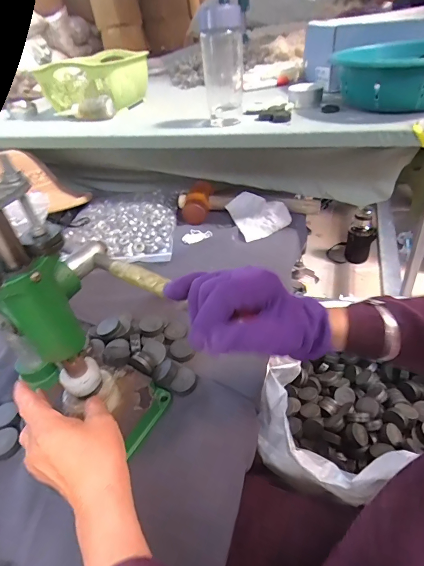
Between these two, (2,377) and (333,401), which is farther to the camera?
(333,401)

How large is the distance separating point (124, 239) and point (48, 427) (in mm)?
437

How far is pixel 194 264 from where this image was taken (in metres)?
0.638

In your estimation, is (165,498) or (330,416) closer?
(165,498)

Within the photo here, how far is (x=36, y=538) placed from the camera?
12.76 inches

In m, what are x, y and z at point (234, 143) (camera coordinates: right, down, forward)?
(0.040, -0.249, 0.625)

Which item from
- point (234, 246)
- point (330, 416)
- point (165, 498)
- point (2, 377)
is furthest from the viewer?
point (234, 246)

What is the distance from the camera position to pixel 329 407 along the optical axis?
578mm

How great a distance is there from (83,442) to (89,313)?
283 mm

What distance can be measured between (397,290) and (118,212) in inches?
30.74

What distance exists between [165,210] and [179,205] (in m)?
0.046

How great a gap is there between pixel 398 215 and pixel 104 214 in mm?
1462

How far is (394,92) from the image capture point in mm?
610

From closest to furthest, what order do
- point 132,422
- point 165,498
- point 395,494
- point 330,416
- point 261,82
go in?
point 395,494
point 165,498
point 132,422
point 330,416
point 261,82

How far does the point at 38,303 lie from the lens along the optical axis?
29.7cm

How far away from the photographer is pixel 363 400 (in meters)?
0.541

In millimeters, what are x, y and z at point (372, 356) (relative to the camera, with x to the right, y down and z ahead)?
(153, 70, 327)

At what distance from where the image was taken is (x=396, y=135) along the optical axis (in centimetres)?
53.4

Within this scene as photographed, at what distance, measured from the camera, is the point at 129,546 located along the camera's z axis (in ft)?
0.810

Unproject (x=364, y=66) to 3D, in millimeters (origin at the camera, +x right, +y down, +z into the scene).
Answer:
(234, -331, 536)

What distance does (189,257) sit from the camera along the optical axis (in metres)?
0.659

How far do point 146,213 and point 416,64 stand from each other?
0.524 meters

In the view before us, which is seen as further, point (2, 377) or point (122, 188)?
point (122, 188)
